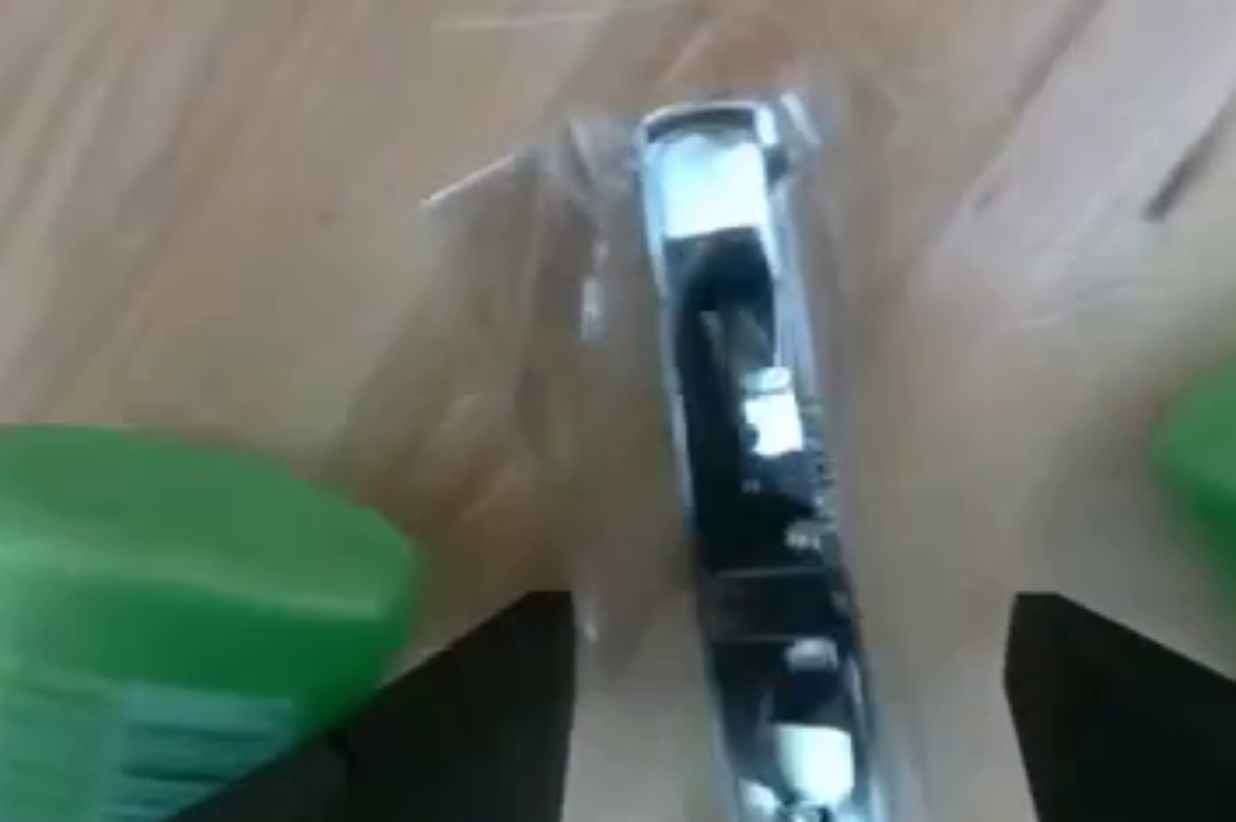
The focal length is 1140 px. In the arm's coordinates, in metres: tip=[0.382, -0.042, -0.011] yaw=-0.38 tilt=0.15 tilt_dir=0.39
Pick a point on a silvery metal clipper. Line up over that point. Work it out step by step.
Silvery metal clipper: at (719, 152)
Spot straight below the gripper: (795, 637)
Error right in the picture: about -0.008 m
Error up in the picture: about 0.045 m
Picture right, in the arm's axes = (cos(yaw), sin(yaw)) = (cos(-0.38), sin(-0.38)) = (0.929, -0.371)
Picture up, in the arm's axes = (-sin(yaw), cos(yaw)) = (0.371, 0.929)
Move = error right * picture right + error up * picture up = -0.008 * (0.929, -0.371) + 0.045 * (0.371, 0.929) = (0.009, 0.045) m
New position = tip + move = (0.382, -0.042) + (0.009, 0.045) = (0.391, 0.003) m
Length of the move = sqrt(0.009^2 + 0.045^2) = 0.046 m
Lined up before moving (within 0.02 m)? 0.046 >= 0.02, so no
